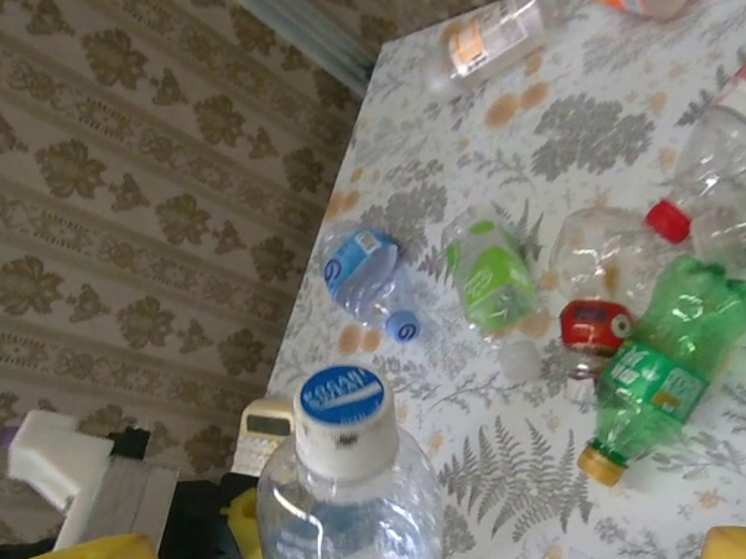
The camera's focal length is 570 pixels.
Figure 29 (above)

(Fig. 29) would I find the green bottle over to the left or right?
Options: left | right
right
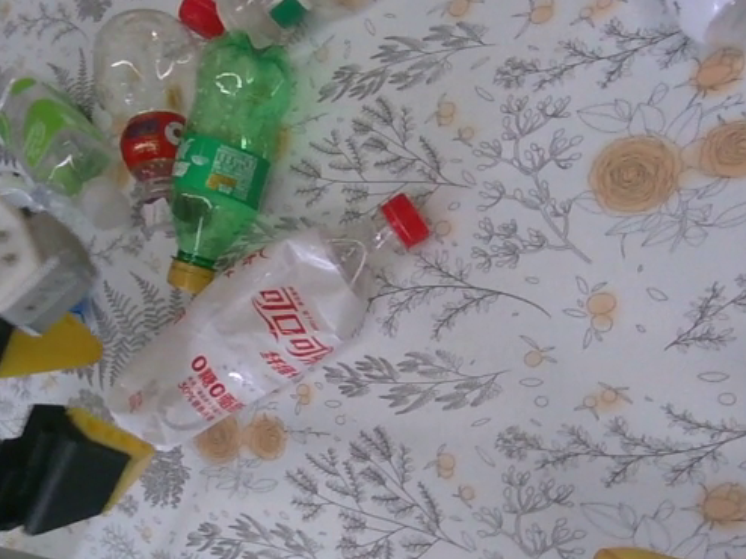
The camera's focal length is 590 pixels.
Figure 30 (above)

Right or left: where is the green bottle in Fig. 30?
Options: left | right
left
